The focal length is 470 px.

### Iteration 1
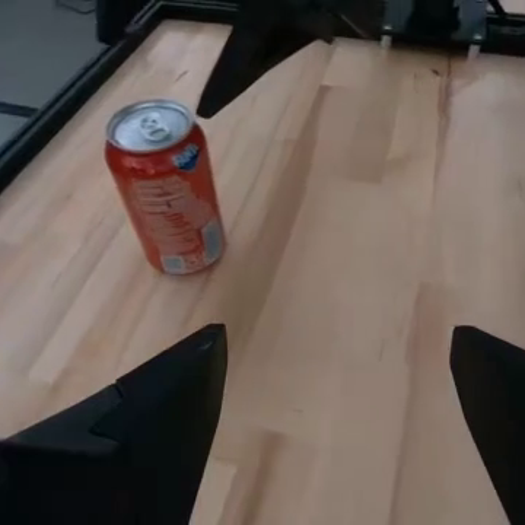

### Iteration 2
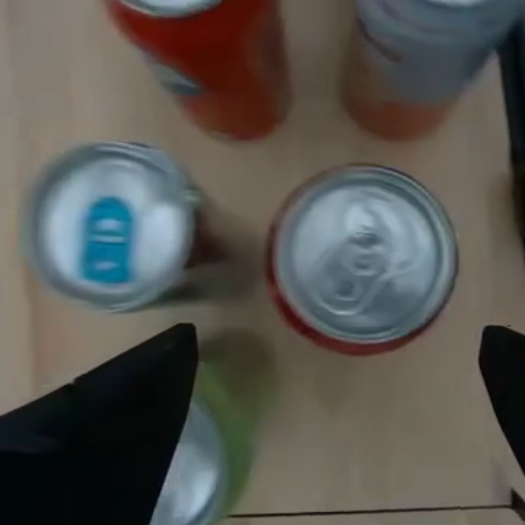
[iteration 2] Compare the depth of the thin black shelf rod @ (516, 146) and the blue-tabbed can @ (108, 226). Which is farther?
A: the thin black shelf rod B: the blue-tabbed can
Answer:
A
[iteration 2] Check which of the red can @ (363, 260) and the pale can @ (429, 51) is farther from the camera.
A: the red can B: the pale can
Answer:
B
